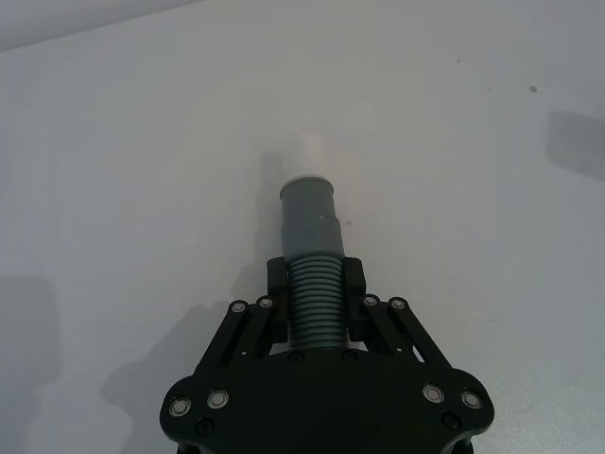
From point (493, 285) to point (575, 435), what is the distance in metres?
0.067

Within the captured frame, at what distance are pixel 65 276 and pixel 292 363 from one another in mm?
110

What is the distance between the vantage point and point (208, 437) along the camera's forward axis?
0.285 feet

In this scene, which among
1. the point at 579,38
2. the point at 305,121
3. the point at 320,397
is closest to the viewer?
the point at 320,397

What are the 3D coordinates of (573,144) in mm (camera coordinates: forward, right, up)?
(236, 174, 54)

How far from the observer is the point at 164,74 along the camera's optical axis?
0.217 metres

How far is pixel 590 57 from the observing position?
0.285 m

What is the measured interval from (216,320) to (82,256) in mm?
64

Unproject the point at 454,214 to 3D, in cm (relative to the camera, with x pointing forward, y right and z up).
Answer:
(19.3, 7.9, 0.7)

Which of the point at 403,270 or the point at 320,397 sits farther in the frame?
the point at 403,270

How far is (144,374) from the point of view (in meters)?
0.146

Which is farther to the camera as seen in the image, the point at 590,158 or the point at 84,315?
the point at 590,158

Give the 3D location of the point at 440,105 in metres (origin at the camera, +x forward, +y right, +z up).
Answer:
(0.231, 0.087, 0.077)

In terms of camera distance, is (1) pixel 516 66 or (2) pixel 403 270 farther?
(1) pixel 516 66

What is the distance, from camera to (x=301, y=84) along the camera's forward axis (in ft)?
0.732

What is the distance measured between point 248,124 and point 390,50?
117 millimetres

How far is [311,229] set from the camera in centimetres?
16.0

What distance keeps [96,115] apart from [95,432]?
0.153 m

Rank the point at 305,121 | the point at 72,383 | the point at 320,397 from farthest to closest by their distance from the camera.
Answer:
the point at 305,121 → the point at 72,383 → the point at 320,397

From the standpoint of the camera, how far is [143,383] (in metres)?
0.145

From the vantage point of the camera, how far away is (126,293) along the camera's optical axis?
0.158 m

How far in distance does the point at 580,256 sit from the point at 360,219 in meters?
0.122

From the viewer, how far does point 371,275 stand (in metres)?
0.169
